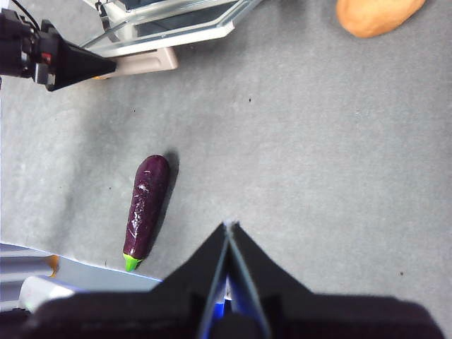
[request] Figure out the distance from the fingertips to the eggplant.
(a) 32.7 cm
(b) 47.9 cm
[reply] a
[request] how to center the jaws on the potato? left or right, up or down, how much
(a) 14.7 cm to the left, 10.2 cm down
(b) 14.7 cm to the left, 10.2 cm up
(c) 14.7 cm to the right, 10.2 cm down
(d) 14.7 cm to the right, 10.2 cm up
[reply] d
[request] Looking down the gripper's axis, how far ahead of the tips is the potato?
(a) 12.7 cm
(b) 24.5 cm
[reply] b
